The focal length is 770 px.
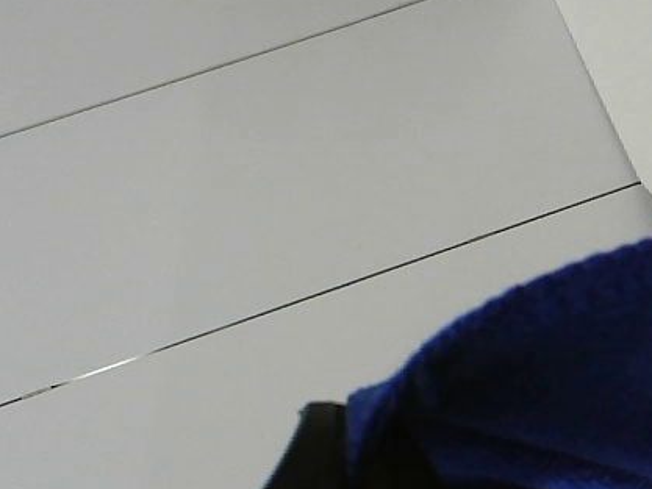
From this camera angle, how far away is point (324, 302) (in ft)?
3.679

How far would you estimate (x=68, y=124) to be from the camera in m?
1.208

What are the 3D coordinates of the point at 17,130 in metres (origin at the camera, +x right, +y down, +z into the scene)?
(-0.472, -0.175, 1.208)

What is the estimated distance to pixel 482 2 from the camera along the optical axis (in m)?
1.252

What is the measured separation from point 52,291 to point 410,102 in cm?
60.9

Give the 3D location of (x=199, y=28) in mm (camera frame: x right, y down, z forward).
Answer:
(-201, -343, 1243)

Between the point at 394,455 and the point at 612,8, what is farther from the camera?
the point at 612,8

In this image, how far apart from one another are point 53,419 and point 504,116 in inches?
31.52

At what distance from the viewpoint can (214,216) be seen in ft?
3.806

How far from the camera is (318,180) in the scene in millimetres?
1172

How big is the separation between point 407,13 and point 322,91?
7.59 inches

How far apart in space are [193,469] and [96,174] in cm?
46.4

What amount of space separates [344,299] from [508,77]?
0.442m

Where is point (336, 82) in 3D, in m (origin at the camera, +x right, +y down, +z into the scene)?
(0.017, -0.256, 1.216)

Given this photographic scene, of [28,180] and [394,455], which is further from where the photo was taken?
[28,180]

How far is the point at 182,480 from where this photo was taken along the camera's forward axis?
1.058 meters

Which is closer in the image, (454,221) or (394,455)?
(394,455)

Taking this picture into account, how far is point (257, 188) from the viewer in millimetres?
1170

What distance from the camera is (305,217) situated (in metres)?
1.156

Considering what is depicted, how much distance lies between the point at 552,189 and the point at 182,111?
0.582m

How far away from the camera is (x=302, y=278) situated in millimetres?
1131
